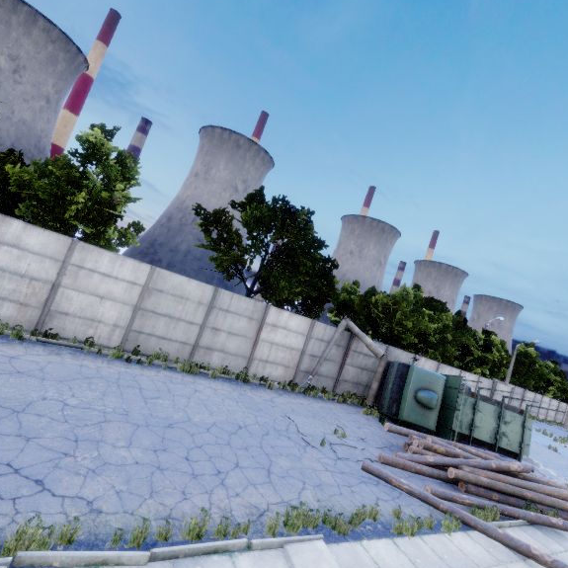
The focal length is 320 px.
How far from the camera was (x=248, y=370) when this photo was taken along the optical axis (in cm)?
1617

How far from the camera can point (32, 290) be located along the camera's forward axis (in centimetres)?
1188

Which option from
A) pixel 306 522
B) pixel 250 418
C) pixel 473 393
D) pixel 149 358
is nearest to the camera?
pixel 306 522

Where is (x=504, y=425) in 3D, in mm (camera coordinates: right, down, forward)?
(12429, 7936, 17713)

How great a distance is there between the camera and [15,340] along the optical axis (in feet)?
35.8

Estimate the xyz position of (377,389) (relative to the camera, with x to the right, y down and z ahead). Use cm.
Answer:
(541, 604, 1821)

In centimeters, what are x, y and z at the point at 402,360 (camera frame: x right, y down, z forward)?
(790, 503, 2094)

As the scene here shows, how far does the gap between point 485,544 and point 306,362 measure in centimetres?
1041

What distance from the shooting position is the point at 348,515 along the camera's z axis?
7665 millimetres

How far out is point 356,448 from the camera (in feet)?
38.0

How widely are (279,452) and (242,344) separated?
6.98 metres

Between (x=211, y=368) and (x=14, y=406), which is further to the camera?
(x=211, y=368)

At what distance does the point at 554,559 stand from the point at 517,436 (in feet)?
36.7

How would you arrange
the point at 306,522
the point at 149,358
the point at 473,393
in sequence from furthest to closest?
the point at 473,393 → the point at 149,358 → the point at 306,522

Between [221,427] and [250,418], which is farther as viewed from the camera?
[250,418]

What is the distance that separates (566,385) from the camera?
57.7 m

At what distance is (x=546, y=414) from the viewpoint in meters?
50.1

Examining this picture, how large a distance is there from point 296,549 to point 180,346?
1006 cm

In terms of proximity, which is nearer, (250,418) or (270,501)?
(270,501)

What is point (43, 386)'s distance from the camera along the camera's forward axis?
8665mm

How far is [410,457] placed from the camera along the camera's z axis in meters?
11.7

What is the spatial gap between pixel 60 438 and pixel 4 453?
1006 millimetres

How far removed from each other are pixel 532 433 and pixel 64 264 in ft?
138
